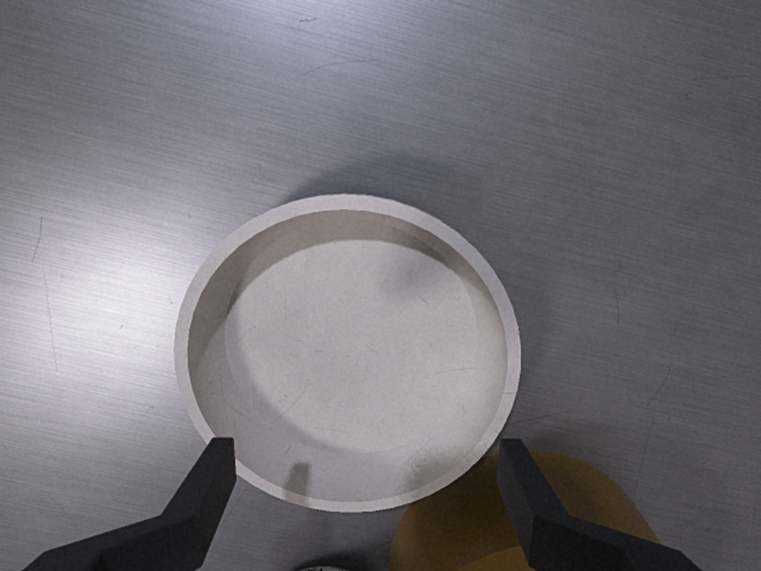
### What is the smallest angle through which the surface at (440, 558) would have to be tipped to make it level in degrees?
about 90°

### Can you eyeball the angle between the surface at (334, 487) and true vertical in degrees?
about 9°

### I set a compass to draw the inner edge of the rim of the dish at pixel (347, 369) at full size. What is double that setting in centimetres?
about 10.8 centimeters

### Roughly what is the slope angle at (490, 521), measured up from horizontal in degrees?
about 90°

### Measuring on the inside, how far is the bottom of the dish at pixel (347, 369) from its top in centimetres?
about 2.0 centimeters

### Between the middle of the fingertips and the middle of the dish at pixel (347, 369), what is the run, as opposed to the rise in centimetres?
about 0.8 centimeters

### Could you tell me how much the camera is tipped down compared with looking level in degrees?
about 73°

